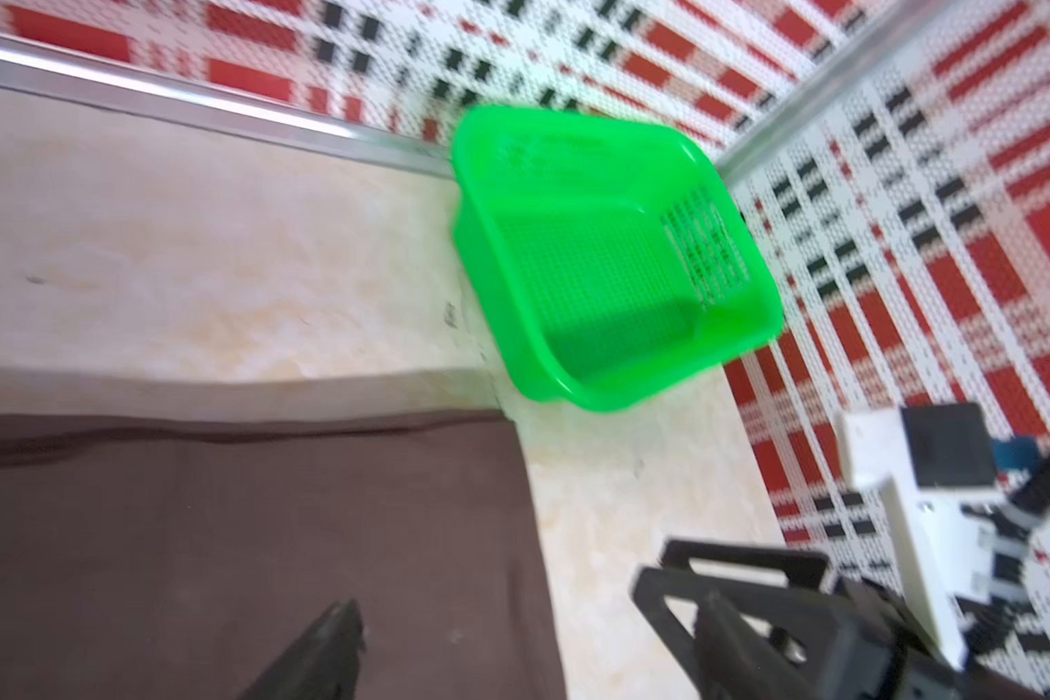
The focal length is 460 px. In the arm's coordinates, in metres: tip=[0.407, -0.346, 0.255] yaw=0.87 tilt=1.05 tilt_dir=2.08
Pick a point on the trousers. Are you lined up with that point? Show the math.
Trousers: at (180, 564)
Spot straight below the gripper: (317, 625)
Gap right in the image ~ -0.078 m
Gap up in the image ~ 0.029 m
Image right, in the arm's axes = (cos(yaw), sin(yaw)) = (cos(0.87), sin(0.87)) = (0.645, 0.764)
Image up, in the arm's axes = (-sin(yaw), cos(yaw)) = (-0.764, 0.645)
Move = gap right * image right + gap up * image up = -0.078 * (0.645, 0.764) + 0.029 * (-0.764, 0.645) = (-0.072, -0.041) m
Target = tip + move = (0.407, -0.346) + (-0.072, -0.041) = (0.335, -0.387) m
Length of the move = sqrt((-0.072)**2 + (-0.041)**2) = 0.083 m
Lined up (within 0.02 m)? 0.083 >= 0.02, so no
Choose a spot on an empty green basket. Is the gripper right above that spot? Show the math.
Empty green basket: at (600, 394)
Spot straight below the gripper: (317, 625)
Gap right in the image ~ 0.160 m
Gap up in the image ~ 0.144 m
Image right, in the arm's axes = (cos(yaw), sin(yaw)) = (cos(0.87), sin(0.87)) = (0.645, 0.764)
Image up, in the arm's axes = (-sin(yaw), cos(yaw)) = (-0.764, 0.645)
Move = gap right * image right + gap up * image up = 0.160 * (0.645, 0.764) + 0.144 * (-0.764, 0.645) = (-0.007, 0.215) m
Target = tip + move = (0.407, -0.346) + (-0.007, 0.215) = (0.400, -0.131) m
Length of the move = sqrt((-0.007)**2 + 0.215**2) = 0.215 m
Lined up (within 0.02 m)? 0.215 >= 0.02, so no
